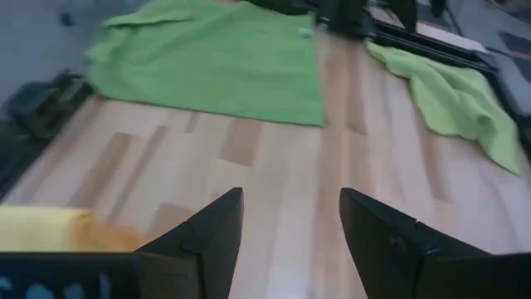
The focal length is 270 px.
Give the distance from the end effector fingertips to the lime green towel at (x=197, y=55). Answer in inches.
15.6in
